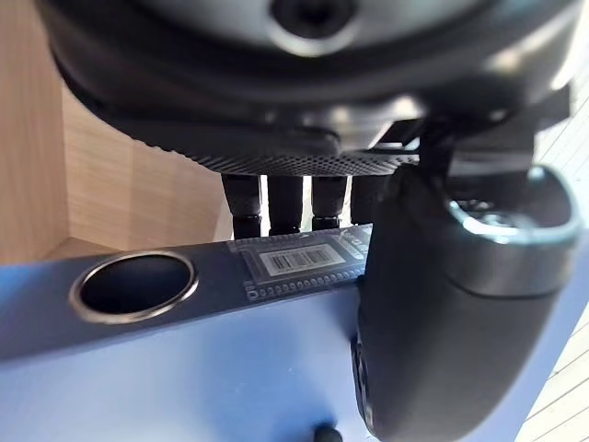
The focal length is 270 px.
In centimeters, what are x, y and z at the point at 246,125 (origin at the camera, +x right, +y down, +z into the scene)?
(-1.2, -2.1, 5.4)

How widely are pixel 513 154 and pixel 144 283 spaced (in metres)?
0.094

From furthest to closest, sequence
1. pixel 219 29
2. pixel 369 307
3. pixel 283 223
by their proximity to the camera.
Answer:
pixel 283 223 > pixel 369 307 > pixel 219 29

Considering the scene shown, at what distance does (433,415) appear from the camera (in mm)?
61

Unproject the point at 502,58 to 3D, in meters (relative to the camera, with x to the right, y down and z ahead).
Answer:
(0.028, -0.026, 0.039)

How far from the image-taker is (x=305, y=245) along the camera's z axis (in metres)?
0.090

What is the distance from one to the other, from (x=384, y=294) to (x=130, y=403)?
0.219ft

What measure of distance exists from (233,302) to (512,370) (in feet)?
0.197

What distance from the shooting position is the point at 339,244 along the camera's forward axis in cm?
8.8

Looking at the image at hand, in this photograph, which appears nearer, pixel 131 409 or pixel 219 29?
pixel 219 29

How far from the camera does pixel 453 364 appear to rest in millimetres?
53

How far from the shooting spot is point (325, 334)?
7.5cm

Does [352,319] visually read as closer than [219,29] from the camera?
No

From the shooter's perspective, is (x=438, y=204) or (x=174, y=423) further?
(x=174, y=423)

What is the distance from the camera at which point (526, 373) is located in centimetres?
10.1

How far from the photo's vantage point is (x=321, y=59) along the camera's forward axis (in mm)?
42

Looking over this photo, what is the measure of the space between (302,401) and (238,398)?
0.019 meters

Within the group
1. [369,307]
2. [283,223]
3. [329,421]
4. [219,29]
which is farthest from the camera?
[283,223]

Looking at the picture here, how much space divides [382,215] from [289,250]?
36 millimetres

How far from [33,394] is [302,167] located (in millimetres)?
83

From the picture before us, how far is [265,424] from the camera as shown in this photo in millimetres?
82

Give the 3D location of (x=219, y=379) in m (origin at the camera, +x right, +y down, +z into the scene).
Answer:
(-0.023, 0.038, 0.072)

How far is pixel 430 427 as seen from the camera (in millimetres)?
63
